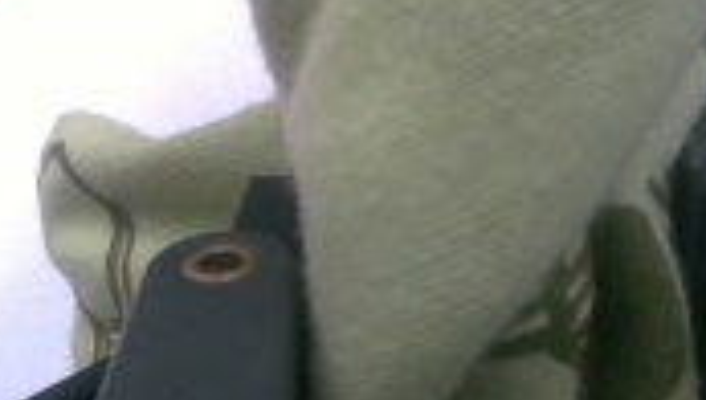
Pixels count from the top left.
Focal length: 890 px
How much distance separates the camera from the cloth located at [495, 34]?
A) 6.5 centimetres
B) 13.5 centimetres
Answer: A
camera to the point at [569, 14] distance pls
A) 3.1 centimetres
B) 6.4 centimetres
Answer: B
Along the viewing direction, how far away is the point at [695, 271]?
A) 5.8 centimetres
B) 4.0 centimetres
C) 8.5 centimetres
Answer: C
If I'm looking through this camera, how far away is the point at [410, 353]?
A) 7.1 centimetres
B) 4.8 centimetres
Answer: A
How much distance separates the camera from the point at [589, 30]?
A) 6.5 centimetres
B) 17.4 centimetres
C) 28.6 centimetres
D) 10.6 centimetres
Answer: A
